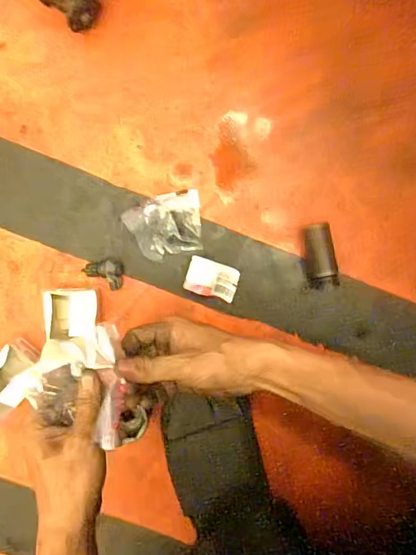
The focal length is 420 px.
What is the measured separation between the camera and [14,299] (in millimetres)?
523

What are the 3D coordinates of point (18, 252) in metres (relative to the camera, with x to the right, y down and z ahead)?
(-0.228, -0.030, 0.515)

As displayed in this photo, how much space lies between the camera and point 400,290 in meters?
0.538

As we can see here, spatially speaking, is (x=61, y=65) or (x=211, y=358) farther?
(x=61, y=65)

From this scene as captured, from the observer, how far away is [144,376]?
0.350 meters

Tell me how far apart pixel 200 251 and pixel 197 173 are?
3.72 inches

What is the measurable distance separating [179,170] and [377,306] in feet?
0.975

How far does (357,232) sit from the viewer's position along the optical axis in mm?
521

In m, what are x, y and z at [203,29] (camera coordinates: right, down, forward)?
(-0.005, -0.291, 0.498)

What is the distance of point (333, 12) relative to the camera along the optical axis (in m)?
0.479

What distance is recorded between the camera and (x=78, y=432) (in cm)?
34.4

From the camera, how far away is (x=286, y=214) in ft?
1.694

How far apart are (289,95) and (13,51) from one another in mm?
325

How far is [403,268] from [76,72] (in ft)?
1.507

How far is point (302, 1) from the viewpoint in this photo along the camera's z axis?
1.586ft

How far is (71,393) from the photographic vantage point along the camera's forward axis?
366mm

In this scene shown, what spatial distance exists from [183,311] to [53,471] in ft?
0.799

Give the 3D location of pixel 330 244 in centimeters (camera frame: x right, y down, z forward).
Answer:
(14.3, -3.9, 49.4)

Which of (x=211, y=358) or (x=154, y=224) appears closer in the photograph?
(x=211, y=358)

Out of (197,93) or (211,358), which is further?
(197,93)

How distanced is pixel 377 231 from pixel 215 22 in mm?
314
